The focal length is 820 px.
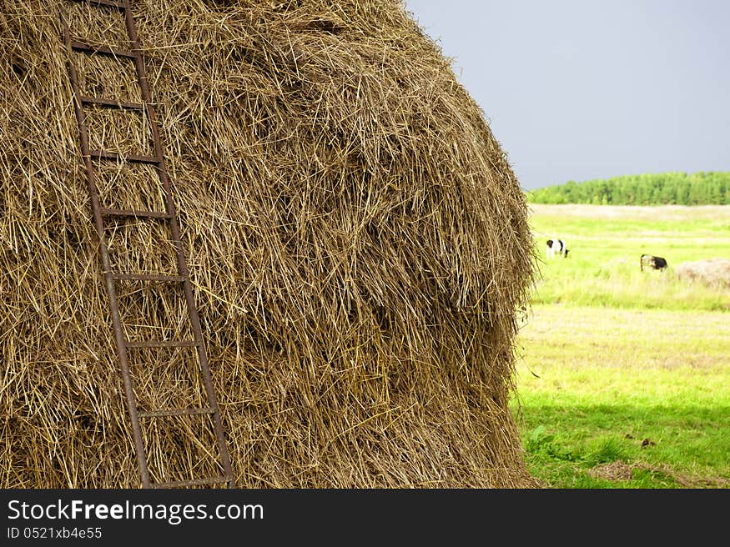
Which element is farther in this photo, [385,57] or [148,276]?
[385,57]

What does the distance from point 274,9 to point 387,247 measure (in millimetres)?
1954

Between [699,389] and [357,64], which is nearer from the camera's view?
[357,64]

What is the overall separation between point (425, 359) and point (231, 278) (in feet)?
4.92

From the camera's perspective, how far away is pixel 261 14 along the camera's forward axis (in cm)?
577

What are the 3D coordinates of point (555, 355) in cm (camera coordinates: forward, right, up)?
(1286, 297, -128)

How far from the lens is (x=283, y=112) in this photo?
5.48 meters

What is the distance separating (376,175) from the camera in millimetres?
5398

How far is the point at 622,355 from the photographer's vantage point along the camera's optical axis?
12.7 metres

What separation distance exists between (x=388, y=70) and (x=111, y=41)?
6.23 feet

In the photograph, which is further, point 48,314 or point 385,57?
point 385,57

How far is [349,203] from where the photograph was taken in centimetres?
539

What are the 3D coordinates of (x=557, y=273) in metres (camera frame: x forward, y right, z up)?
(19.39, 4.54, -0.01)

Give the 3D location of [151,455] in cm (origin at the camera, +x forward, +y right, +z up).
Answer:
(466, -121, -103)

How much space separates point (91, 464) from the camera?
179 inches

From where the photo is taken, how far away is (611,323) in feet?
49.0

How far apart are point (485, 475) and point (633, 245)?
2036 centimetres

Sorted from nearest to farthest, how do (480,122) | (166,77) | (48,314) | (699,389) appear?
(48,314), (166,77), (480,122), (699,389)

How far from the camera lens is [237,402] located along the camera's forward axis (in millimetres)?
4911

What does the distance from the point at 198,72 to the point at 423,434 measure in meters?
2.83

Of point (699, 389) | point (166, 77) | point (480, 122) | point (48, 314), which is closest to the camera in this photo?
point (48, 314)

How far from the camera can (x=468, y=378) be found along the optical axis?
19.6 feet

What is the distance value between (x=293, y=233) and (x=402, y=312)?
91 centimetres
